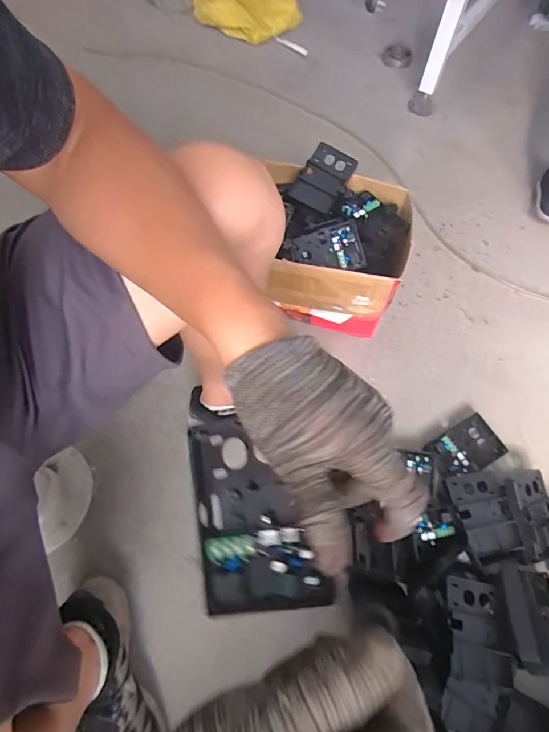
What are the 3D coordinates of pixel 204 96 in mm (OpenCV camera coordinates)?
(-261, -1008, 1537)

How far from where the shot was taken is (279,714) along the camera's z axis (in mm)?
184

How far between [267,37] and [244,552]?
1592 millimetres

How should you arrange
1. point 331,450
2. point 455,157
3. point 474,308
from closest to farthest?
point 331,450 < point 474,308 < point 455,157

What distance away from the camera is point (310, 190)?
0.799 m

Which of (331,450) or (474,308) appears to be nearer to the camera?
(331,450)

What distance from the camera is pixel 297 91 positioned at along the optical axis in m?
1.216

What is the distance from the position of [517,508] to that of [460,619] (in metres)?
0.193

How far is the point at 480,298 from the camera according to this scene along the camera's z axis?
92.2 centimetres

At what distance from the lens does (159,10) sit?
4.623 ft

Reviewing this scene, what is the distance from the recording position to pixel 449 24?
0.873m

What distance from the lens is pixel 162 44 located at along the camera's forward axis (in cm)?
147.8

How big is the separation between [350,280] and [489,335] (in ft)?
1.196

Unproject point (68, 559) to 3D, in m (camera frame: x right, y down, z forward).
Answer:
(-0.338, 0.318, 0.704)

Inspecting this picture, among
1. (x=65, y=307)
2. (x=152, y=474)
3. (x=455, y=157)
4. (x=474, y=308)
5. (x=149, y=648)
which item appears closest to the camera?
(x=65, y=307)

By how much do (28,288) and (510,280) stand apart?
938 millimetres

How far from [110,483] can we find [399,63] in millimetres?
1393

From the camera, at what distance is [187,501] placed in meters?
0.733

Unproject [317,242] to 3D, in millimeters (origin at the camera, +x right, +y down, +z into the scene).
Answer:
(80, -230, 774)

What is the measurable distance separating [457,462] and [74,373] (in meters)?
0.637

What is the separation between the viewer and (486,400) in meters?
0.823

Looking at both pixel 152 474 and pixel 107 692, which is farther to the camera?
pixel 152 474

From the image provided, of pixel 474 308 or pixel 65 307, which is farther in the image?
pixel 474 308
